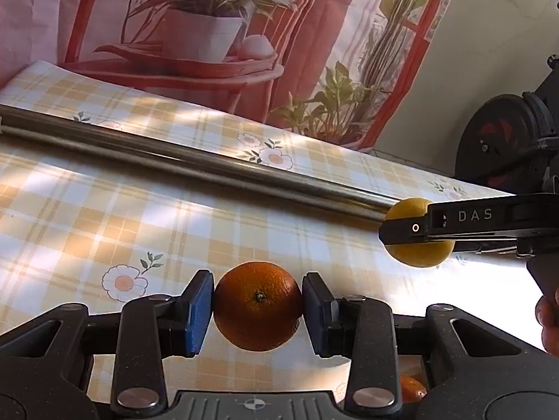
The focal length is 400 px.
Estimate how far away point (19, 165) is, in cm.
30.5
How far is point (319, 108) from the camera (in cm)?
92.3
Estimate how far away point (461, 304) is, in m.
0.34
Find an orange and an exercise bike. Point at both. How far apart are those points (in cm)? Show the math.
Orange: pixel (258, 297), depth ≈ 13.5 cm
Exercise bike: pixel (513, 145), depth ≈ 116.2 cm
Offset in the image plane ≈ 90.3 cm
Depth offset = 116.2 - 13.5 = 102.7 cm
Total distance = √(offset in the image plane² + depth offset²) = √(90.3² + 102.7²) = 136.8 cm
